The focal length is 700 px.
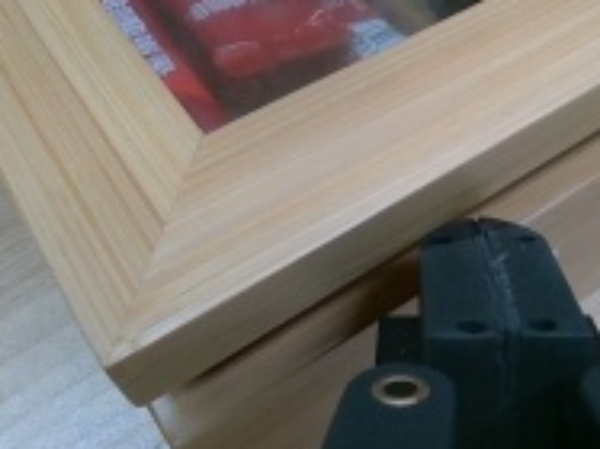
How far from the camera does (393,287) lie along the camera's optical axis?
9.7cm

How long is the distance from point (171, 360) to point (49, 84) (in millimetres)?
43

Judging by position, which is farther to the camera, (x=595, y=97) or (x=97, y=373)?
(x=97, y=373)

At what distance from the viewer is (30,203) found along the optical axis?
89mm

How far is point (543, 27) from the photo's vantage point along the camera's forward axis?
0.10 meters

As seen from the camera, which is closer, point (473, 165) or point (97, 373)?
point (473, 165)

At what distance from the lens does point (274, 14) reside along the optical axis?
0.454 ft

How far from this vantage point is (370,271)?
0.307 feet

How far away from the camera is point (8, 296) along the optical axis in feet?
0.65

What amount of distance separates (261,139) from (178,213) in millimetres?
14

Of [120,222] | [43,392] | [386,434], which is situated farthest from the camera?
[43,392]

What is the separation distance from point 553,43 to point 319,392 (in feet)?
0.20

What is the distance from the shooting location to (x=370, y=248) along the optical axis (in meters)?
0.09

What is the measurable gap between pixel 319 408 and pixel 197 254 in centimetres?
4.4

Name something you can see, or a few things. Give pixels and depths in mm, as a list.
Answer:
- box (402, 155): 87 mm

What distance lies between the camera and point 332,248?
3.29 inches

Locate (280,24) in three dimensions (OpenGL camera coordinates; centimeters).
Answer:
(-0.3, 3.9, -13.7)

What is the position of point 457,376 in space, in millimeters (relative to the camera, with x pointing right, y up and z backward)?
(17, -17, -74)
